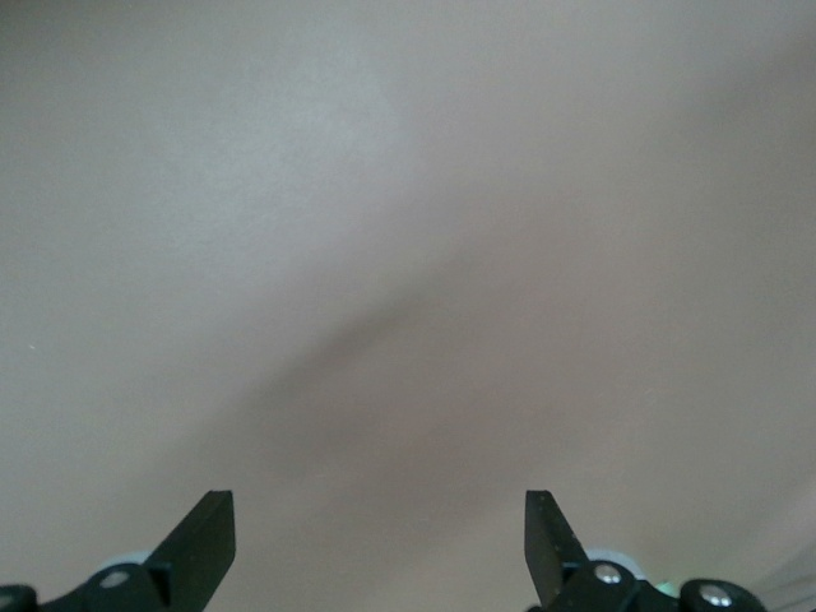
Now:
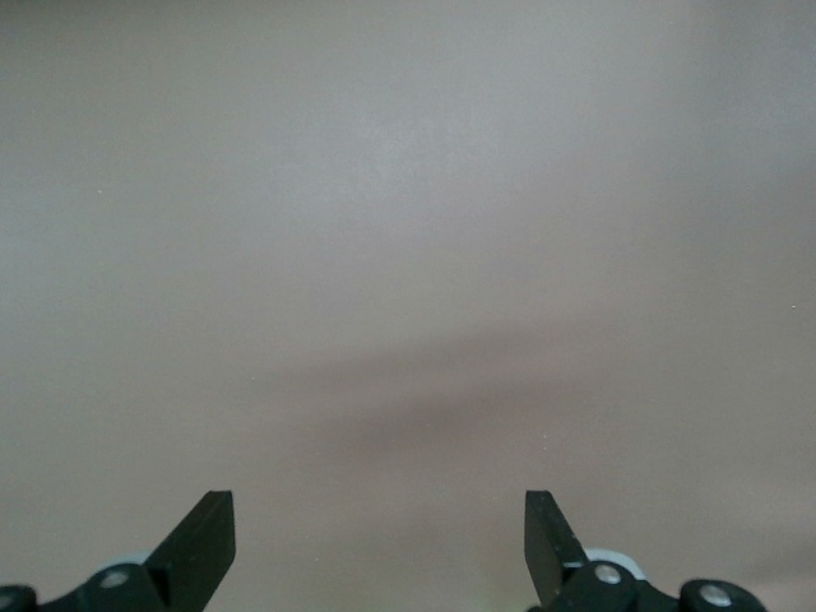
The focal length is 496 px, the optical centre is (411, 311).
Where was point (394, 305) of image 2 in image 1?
[449, 325]
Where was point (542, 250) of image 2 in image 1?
[584, 197]
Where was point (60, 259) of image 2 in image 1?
[21, 450]
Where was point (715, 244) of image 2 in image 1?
[752, 118]
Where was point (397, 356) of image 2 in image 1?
[473, 379]
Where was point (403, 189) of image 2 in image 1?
[410, 190]
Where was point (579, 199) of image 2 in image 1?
[603, 125]
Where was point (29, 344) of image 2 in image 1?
[30, 567]
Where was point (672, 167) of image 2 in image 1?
[685, 51]
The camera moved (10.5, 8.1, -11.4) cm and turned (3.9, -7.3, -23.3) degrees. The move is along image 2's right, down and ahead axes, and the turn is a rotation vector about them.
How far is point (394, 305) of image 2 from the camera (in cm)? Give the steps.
Match in image 1: (449, 325)
Lens distortion: small
Without the rotation = (449, 325) rotated by (-3.9, 7.3, 23.3) degrees = (496, 386)
Shift in x = 496 - 394 = 102 px
Pixels from centre = 496 - 411 = 85 px
Depth = (focal length * move right - pixels from centre * move ahead) / shift = (496 * 10.5 - 85 * (-11.4)) / 102 = (5208 - (-969)) / 102 = 6177 / 102 = 60.6 cm
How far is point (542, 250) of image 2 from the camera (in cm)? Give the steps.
Match in image 1: (584, 197)
Lens distortion: small
Without the rotation = (584, 197) rotated by (-3.9, 7.3, 23.3) degrees = (682, 320)
Shift in x = 682 - 542 = 140 px
Pixels from centre = 682 - 411 = 271 px
Depth = (focal length * move right - pixels from centre * move ahead) / shift = (496 * 10.5 - 271 * (-11.4)) / 140 = (5208 - (-3089.4)) / 140 = 8297.4 / 140 = 59.3 cm
